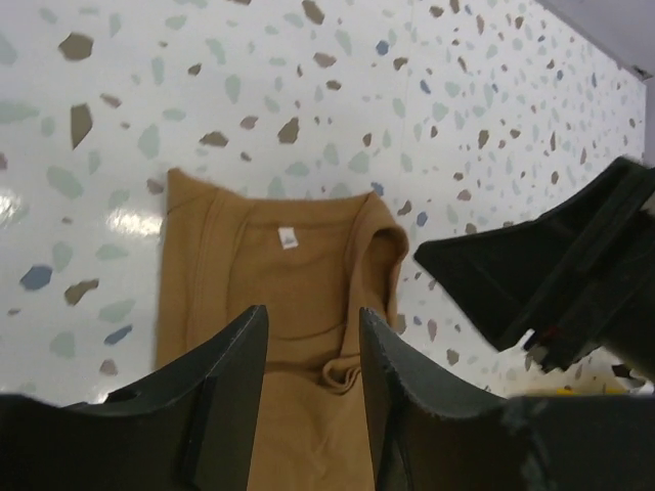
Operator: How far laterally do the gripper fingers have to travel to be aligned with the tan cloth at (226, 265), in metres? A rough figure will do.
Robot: Left by 0.06 m.
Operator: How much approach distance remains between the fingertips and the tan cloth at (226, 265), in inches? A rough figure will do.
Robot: 3 in.
